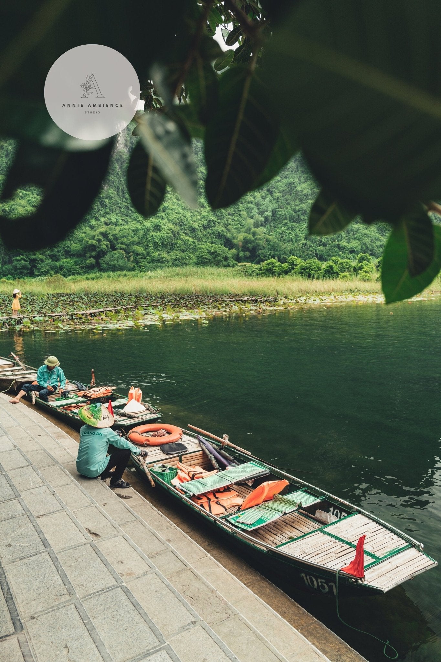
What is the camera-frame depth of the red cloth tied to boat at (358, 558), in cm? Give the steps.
Edges: (365, 535), (342, 572)
True size parallel to the image plane ≈ 39.6 cm
Size in pixels = √((365 - 342)² + (572 - 535)²) = 44 px
Focal length ≈ 450 px
Depth = focal length × true size / size in pixels = 450 × 39.6 / 44 = 405.0 cm
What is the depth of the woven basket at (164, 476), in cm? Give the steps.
Edges: (150, 469), (170, 483)
True size parallel to the image plane ≈ 32.2 cm
Size in pixels = √((170 - 150)² + (483 - 469)²) = 24 px
Depth = focal length × true size / size in pixels = 450 × 32.2 / 24 = 603.8 cm
